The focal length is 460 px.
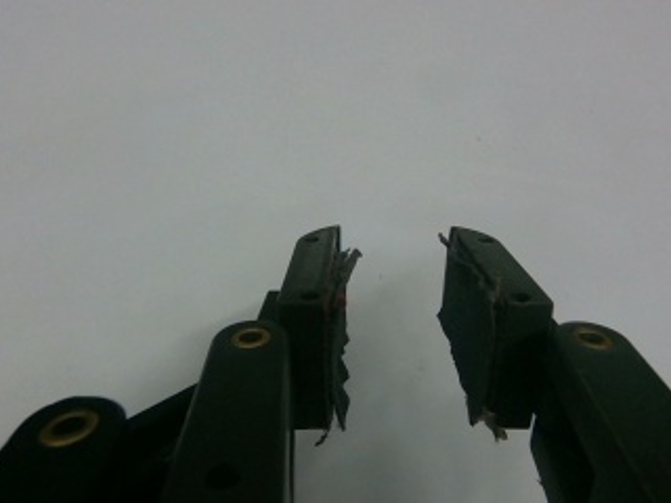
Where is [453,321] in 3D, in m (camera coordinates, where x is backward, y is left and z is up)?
(-0.097, -0.026, -0.015)

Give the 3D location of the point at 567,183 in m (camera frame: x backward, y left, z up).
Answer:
(-0.183, -0.095, 0.028)

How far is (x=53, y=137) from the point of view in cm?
19.6

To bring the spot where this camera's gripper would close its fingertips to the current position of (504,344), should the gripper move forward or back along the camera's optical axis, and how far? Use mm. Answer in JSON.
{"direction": "back", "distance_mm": 36}

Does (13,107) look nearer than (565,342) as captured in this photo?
No

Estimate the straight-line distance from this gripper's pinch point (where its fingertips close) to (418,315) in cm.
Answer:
4.4

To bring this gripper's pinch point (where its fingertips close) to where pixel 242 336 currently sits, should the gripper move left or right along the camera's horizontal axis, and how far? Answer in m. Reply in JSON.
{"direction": "left", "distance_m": 0.029}

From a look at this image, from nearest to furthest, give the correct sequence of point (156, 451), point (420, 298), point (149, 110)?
point (156, 451), point (420, 298), point (149, 110)

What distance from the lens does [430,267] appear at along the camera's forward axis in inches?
6.27

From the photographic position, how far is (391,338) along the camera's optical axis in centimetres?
14.4

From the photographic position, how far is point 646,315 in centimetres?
14.9

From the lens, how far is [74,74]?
22.2 cm

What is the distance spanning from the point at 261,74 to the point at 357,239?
10.9 cm

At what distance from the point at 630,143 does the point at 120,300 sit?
21.7cm

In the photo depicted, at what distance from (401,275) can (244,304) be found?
5.4cm

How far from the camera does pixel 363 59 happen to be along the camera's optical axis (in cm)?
22.9

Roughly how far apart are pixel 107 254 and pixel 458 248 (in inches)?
4.89

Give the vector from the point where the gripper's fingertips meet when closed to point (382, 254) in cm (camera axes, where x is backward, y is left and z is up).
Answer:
(-5.1, -0.3, 0.1)

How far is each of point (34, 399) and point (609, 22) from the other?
324 mm

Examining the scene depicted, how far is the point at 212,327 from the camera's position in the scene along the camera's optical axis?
146mm

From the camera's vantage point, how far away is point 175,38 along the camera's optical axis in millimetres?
240

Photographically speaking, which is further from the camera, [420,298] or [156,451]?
[420,298]

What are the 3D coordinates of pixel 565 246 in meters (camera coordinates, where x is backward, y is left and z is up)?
(-0.165, -0.085, 0.002)

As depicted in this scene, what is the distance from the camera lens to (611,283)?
0.156m

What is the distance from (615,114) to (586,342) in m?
0.184

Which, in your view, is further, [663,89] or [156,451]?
[663,89]

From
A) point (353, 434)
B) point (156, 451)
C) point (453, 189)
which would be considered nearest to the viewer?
point (156, 451)
